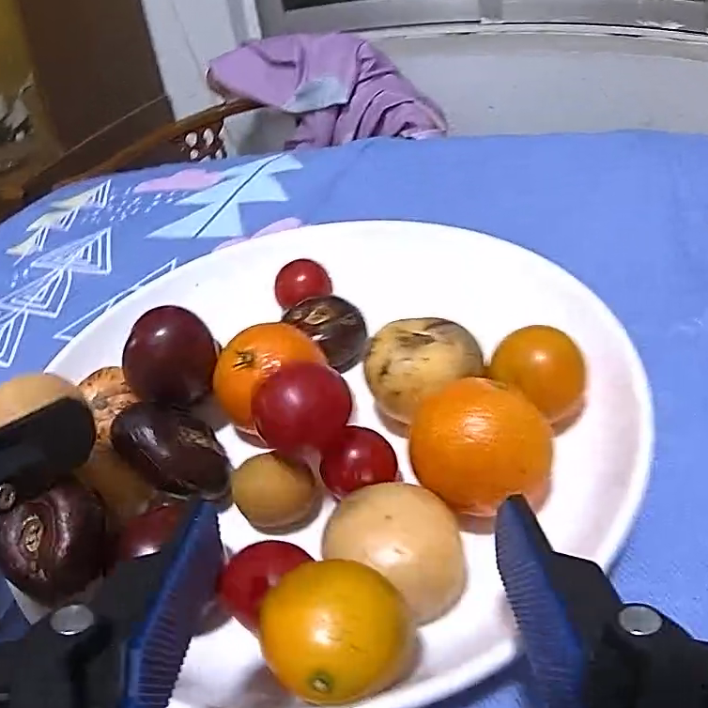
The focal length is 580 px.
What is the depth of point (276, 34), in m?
1.29
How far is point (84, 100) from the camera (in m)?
1.05
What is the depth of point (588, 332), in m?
0.22
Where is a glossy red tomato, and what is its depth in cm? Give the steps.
Pixel: (300, 408)
Opposite edges: (274, 450), (327, 366)
Size in the image = √((327 − 274)² + (450 − 366)²) = 99 px
True size ≈ 3.2 cm
Distance from the camera = focal length × true size / size in the image = 580 × 3.2 / 99 = 18.7 cm
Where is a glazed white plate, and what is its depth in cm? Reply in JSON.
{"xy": [615, 360], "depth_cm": 20.3}
